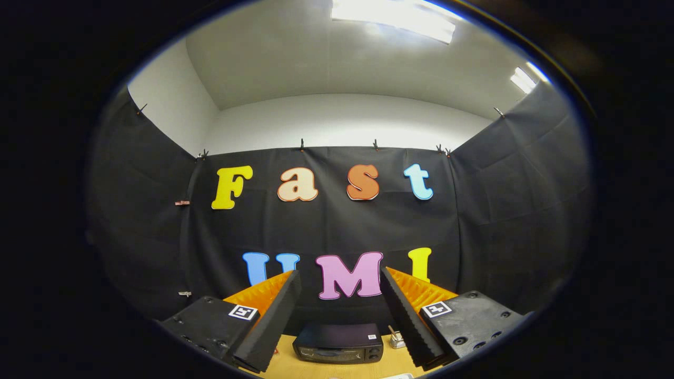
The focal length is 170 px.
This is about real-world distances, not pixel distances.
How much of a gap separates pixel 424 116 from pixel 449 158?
2.956 ft

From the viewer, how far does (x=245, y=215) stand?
78.3cm

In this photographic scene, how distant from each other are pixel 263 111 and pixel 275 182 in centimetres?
124.6

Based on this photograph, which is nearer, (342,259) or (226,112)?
(342,259)

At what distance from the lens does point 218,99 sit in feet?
4.517

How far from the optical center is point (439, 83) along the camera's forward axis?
4.574 ft

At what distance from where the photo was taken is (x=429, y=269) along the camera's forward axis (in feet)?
2.489

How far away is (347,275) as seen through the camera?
73.0 cm

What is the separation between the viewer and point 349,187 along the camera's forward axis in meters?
0.902

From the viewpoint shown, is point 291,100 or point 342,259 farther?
point 291,100

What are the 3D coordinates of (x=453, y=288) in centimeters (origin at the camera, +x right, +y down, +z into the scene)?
(68.8, 68.7, 69.6)

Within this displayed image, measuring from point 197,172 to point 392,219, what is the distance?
125.3 cm

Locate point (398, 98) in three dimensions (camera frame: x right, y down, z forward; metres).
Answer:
(0.700, -1.323, 1.691)

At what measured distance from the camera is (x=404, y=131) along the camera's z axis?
1.449m

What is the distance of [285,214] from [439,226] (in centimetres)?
87.0

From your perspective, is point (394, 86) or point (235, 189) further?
point (394, 86)

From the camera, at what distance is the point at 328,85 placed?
5.109 feet
